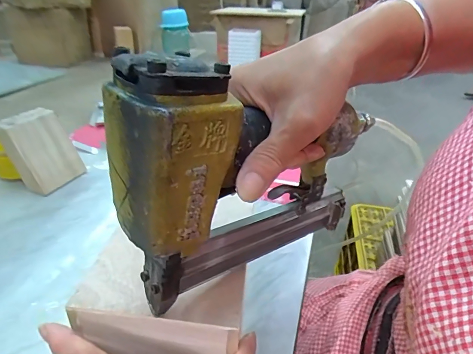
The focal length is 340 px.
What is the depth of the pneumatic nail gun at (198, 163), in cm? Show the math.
Edge pixels: (105, 123), (374, 123)
Physical size ~ 18.8 cm
Size in pixels = 374 - 105 = 269 px
Depth = focal length * physical size / size in pixels = 340 * 18.8 / 269 = 23.8 cm
